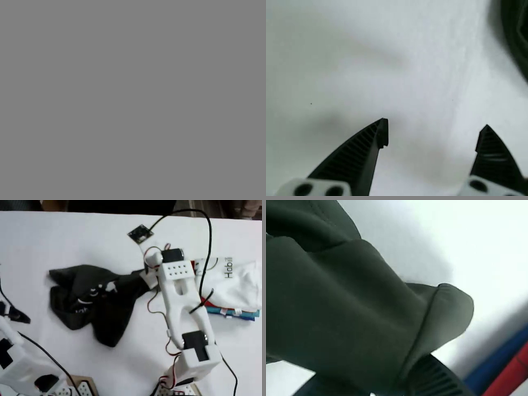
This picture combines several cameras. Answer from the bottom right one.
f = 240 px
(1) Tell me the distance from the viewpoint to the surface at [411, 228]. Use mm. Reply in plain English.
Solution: Somewhere near 202 mm.
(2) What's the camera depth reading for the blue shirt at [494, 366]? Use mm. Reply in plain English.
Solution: 214 mm or so.
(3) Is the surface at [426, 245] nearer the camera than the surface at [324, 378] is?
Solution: No.
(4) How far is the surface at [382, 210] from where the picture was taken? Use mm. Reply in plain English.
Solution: About 198 mm from the camera.
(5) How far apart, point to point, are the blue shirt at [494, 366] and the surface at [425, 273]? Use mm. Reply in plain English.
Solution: Just about 104 mm.
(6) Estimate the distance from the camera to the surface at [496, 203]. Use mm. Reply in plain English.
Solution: About 206 mm from the camera.
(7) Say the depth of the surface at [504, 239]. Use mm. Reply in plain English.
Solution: Its depth is about 211 mm.
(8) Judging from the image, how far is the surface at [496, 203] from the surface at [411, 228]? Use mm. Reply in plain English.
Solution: Around 75 mm, point to point.
